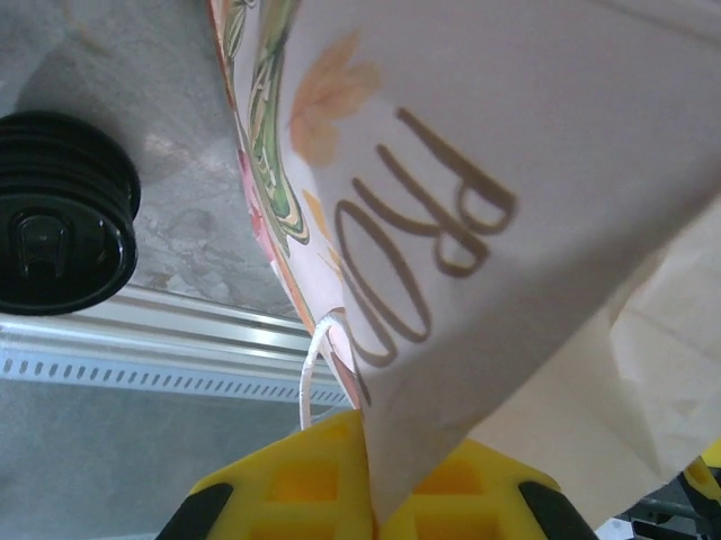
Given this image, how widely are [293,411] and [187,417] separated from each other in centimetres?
12.7

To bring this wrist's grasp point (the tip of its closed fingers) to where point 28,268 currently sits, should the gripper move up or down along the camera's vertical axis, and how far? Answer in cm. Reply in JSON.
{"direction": "up", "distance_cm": 3.6}

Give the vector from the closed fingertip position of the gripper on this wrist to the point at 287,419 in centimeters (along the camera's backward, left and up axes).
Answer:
(-47.5, 10.2, -15.6)

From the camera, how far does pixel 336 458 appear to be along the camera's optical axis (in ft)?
0.232

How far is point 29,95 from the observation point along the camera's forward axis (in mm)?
254

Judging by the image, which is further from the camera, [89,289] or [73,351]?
[73,351]

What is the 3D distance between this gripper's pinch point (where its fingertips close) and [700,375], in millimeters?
168

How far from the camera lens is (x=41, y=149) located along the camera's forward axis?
0.744 feet

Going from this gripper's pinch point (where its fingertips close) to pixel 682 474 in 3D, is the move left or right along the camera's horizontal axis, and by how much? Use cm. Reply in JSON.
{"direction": "right", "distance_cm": 15.0}

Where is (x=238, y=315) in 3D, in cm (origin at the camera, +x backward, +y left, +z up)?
(-42.1, 12.2, -4.3)

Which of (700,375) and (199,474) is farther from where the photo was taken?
(199,474)

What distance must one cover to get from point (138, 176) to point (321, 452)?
293 mm

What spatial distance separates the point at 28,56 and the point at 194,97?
8.7 centimetres

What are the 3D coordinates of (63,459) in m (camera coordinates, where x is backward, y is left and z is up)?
(-0.478, 0.330, -0.207)

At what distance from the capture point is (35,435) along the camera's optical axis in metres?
0.440

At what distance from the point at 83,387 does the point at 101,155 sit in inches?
10.62

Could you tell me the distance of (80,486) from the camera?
20.41 inches

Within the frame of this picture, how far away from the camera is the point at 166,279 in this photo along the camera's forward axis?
1.209 feet

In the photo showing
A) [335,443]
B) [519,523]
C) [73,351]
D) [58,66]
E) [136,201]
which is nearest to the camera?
[519,523]

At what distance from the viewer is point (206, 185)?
0.325m

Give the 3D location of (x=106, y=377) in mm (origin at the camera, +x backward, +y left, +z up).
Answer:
(-420, 249, -102)

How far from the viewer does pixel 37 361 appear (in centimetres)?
38.1

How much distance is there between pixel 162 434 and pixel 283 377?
0.508ft

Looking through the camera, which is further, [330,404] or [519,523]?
[330,404]

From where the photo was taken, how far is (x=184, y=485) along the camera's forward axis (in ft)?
1.955

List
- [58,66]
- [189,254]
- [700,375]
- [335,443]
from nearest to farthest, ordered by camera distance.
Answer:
[335,443] < [700,375] < [58,66] < [189,254]

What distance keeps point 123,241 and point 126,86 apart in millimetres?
100
